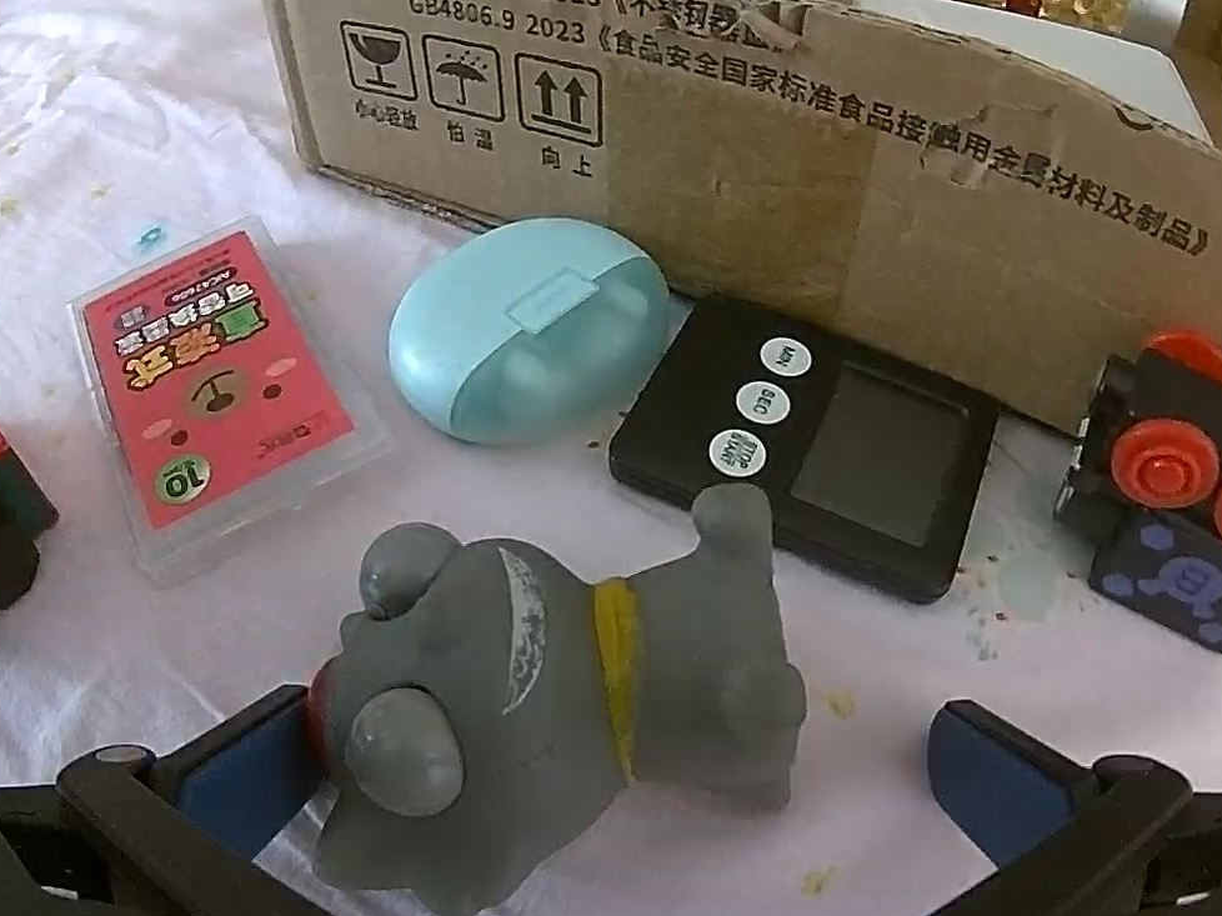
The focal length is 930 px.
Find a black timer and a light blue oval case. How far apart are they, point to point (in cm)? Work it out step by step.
Black timer: pixel (865, 450), depth: about 17.5 cm
Light blue oval case: pixel (539, 326), depth: about 17.3 cm
Offset in the image plane: about 6.6 cm
Depth offset = 17.5 - 17.3 = 0.2 cm
Total distance = sqrt(offset in the image plane^2 + depth offset^2) = sqrt(6.6^2 + 0.2^2) = 6.6 cm
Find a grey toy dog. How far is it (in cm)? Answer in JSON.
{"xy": [490, 704], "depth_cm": 10.5}
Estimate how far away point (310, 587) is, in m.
0.163
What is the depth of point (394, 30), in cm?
18.2
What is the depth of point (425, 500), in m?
0.174
